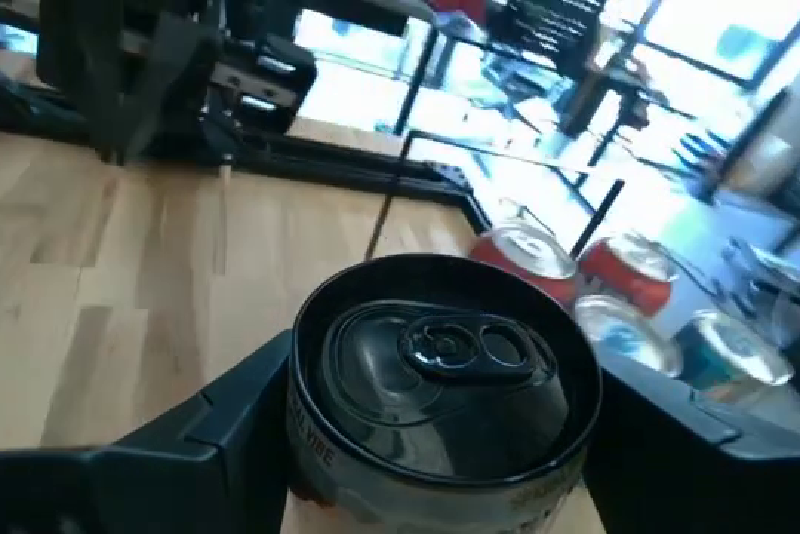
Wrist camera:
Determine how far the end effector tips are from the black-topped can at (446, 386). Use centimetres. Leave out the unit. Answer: 3.0
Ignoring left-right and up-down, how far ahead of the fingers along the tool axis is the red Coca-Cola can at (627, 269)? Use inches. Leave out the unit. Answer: 8.0
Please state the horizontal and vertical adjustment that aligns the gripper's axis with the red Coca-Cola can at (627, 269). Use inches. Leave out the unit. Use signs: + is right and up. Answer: 5.6, -2.2
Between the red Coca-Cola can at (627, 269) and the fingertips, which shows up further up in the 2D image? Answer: the red Coca-Cola can at (627, 269)
